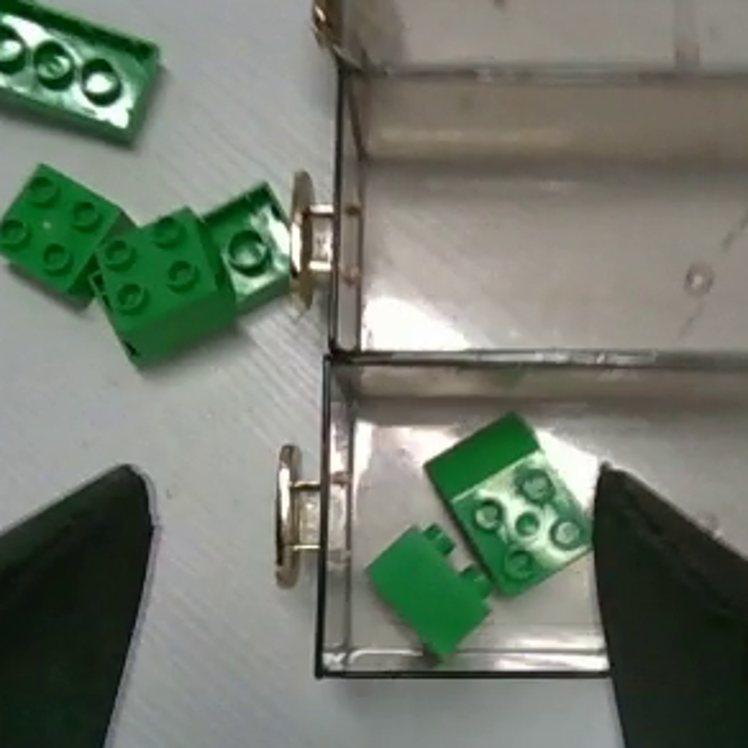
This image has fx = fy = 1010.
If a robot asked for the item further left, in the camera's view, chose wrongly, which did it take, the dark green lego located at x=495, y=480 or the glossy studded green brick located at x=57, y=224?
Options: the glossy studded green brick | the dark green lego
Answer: the dark green lego
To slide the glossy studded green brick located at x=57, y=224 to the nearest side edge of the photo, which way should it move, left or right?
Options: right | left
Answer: left
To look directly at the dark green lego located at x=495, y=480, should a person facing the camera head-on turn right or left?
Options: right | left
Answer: left
